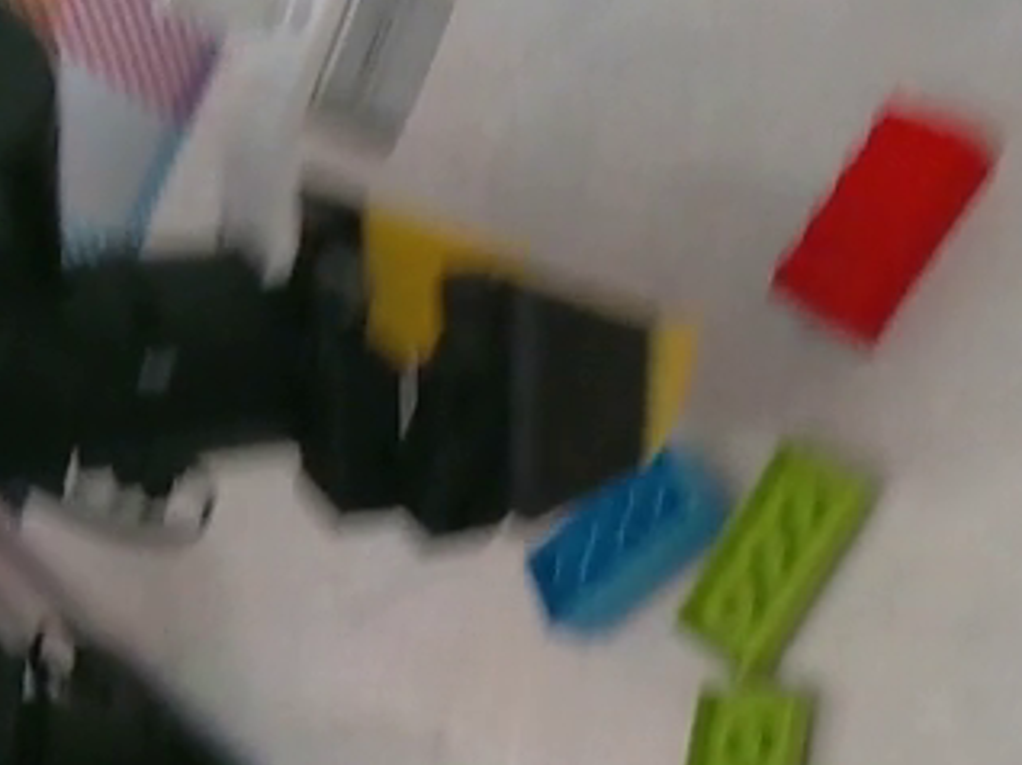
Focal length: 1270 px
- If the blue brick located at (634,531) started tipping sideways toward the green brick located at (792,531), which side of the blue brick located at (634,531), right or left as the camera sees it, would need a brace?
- Right.
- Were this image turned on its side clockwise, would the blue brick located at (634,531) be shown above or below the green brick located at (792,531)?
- Above.
